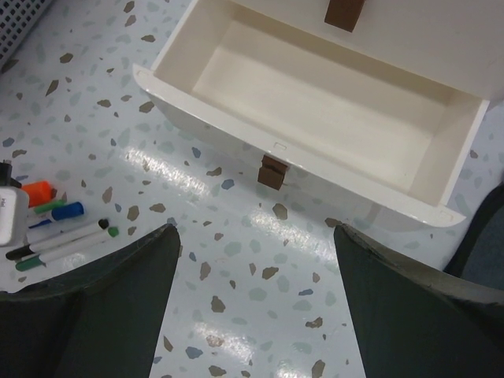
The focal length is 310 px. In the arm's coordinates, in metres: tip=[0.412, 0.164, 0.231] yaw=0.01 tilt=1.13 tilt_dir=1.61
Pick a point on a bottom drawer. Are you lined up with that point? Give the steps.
Bottom drawer: at (386, 133)
Spot straight below the gripper: (266, 256)
Error right in the picture ≈ 0.114 m
Error up in the picture ≈ 0.107 m
Picture right, in the arm's axes = (cos(yaw), sin(yaw)) = (cos(0.01), sin(0.01)) = (1.000, 0.010)
Picture up, in the arm's axes = (-sin(yaw), cos(yaw)) = (-0.010, 1.000)
Move = error right × picture right + error up × picture up = 0.114 × (1.000, 0.010) + 0.107 × (-0.010, 1.000) = (0.113, 0.108) m
Goal = tip + move = (0.412, 0.164) + (0.113, 0.108) = (0.525, 0.272) m
Distance to move = √(0.113² + 0.108²) = 0.156 m
Lined up (within 0.02 m)? 0.156 ≥ 0.02, so no
